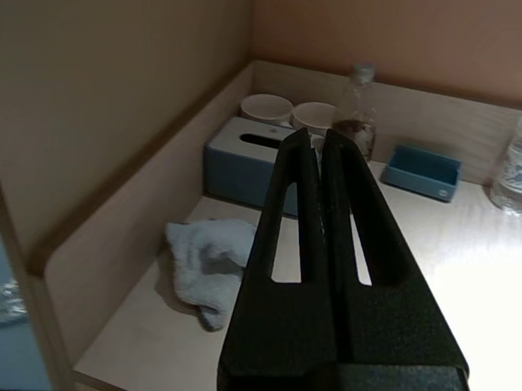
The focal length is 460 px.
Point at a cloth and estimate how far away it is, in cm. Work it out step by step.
Pixel: (211, 259)
Edge pixels: (210, 219), (210, 330)
Span in pixels = 330 - 219 = 111 px
Physical span: about 12.5 cm
Depth = focal length * physical span / span in pixels = 460 * 12.5 / 111 = 51.8 cm
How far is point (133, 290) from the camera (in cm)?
55.3
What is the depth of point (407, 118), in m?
0.77
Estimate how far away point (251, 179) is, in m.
0.66
